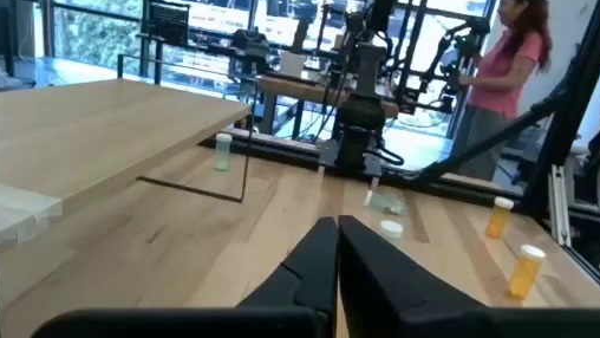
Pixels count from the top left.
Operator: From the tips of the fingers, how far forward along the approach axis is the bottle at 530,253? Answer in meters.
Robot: 0.286 meters
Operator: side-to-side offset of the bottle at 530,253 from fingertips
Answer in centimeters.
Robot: 25.7 centimeters to the right
